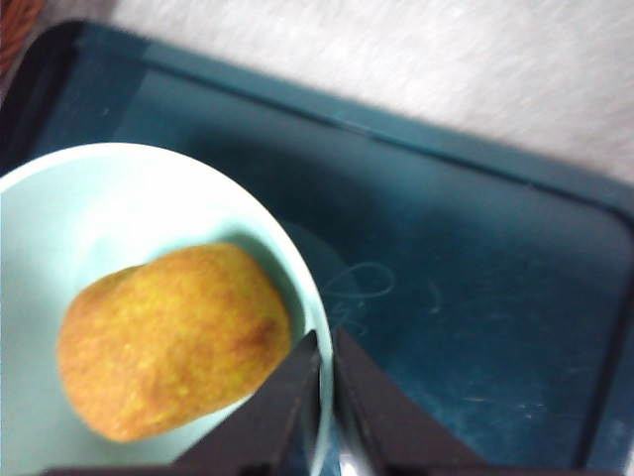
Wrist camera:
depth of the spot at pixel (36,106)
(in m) 0.192 metres, roughly.
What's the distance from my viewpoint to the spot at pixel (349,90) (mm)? It's about 178 millimetres away.
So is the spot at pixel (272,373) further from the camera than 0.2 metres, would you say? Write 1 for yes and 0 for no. 0
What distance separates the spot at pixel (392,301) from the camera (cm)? 16.2 centimetres from the camera.
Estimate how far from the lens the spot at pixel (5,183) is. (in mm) I'd say 121 millimetres.
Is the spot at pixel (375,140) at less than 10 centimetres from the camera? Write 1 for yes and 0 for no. 0
